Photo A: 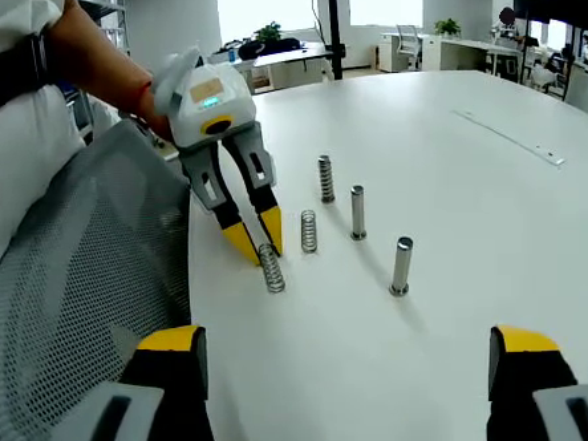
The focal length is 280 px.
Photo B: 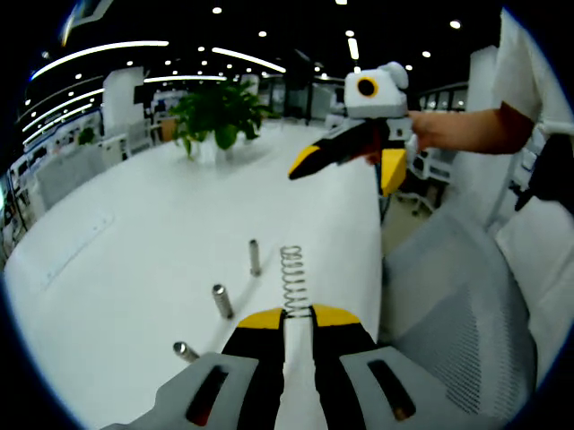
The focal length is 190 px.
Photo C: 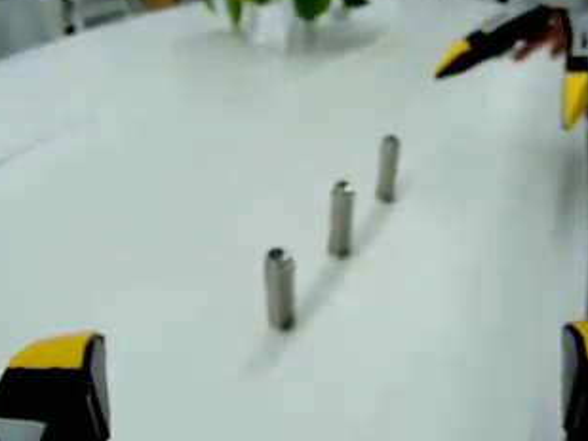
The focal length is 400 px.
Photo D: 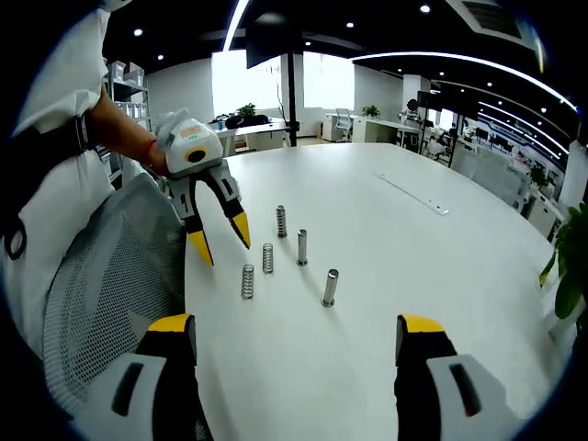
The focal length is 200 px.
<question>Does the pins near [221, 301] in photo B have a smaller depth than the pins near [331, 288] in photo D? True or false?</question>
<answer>true</answer>
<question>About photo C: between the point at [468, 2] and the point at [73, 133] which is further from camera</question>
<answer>point at [468, 2]</answer>
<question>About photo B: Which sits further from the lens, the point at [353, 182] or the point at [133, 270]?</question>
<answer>point at [353, 182]</answer>
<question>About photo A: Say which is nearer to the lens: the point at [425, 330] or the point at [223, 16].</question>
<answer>point at [425, 330]</answer>
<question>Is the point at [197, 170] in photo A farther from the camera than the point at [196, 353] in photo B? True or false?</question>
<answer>true</answer>
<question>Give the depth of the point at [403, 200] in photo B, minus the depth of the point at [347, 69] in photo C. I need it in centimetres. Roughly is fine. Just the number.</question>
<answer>170</answer>
